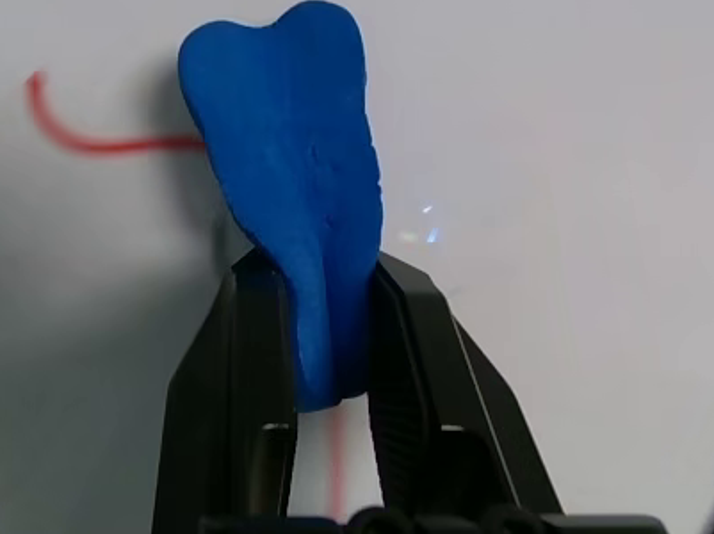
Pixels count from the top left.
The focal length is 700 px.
Measured from the camera, the surface at x=93, y=141 is 6.0 in away.
The surface at x=171, y=113 appears at a camera distance of 5.9 in.
Comparing how far the blue eraser near x=289, y=168 and the surface at x=677, y=520 are from the camera, the nearer is the blue eraser near x=289, y=168.
Seen from the camera, the surface at x=280, y=189 lies at a depth of 4.5 in.
The distance from the camera to the surface at x=316, y=356 is 4.5 in.
Comparing the surface at x=210, y=403 with the surface at x=266, y=97, the nearer to the camera is the surface at x=210, y=403.
